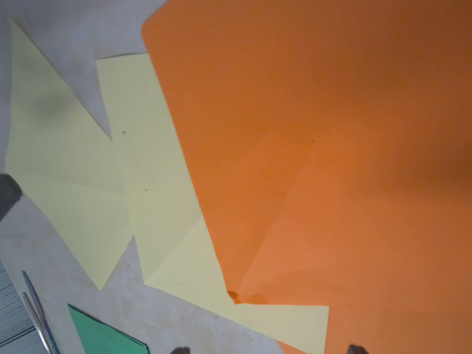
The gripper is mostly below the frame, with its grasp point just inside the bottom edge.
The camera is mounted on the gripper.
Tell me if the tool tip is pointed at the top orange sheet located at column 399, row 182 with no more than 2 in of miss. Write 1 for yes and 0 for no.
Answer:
0
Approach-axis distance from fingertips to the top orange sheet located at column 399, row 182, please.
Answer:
Around 2.1 in to go.
